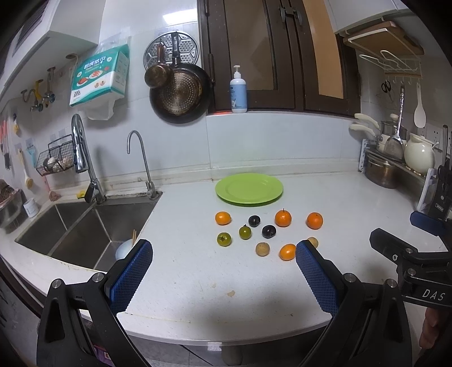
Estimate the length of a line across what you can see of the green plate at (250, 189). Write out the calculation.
Actual size ≈ 21.7 cm
Opposite edges: (215, 188), (282, 188)
Size in the image = 282 − 215 = 67 px
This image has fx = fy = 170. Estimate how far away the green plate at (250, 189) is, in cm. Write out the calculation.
Depth = focal length × actual size / size in the image = 170 × 21.7 / 67 = 55.1 cm
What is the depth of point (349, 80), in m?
0.542
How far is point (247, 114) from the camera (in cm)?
58.2
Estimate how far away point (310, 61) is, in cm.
52.2
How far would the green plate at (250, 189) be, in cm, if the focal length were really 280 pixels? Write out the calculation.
Depth = focal length × actual size / size in the image = 280 × 21.7 / 67 = 90.7 cm
